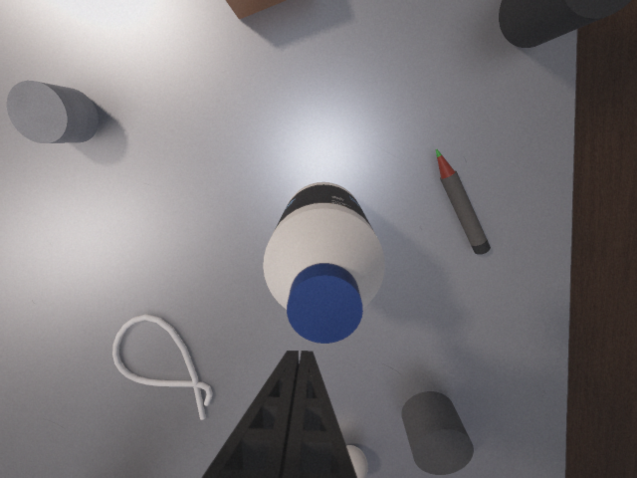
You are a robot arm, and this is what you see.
Q1. How far is the cylinder at (52,113) from where the picture was taken? Reply in plain English.
A1. The distance between the lens and the cylinder at (52,113) is 21.1 cm.

Q2. Please tell me the depth of the bottle at (322,253) as seen from the camera. Reply in plain English.
A2. The bottle at (322,253) is at a depth of 14.3 cm.

Q3. Tell me the distance between the camera and the spot at pixel (371,175). Reply in plain English.
A3. From where the picture was taken, the spot at pixel (371,175) is about 25.2 cm away.

Q4. How far off is the marker at (462,206) from whoever took this picture? Reply in plain English.
A4. The marker at (462,206) sits 24.6 cm from the camera.

Q5. How far into the scene is the spot at pixel (158,163), counting from the camera? Reply in plain English.
A5. The camera is separated from the spot at pixel (158,163) by 25.1 cm.

Q6. Does the spot at pixel (250,294) appear deeper in the image than the spot at pixel (448,133)? (yes/no)
A6. yes

Q7. Camera-wise, the spot at pixel (46,175) or the spot at pixel (616,144), which is closer? Reply in plain English.
A7. Checking the spot at pixel (46,175) against the spot at pixel (616,144), the one with less depth is the spot at pixel (46,175).

Q8. Find the distance between the bottle at (322,253) and the marker at (462,206). Reply in plain English.
A8. The distance from the bottle at (322,253) to the marker at (462,206) is 15.2 cm.

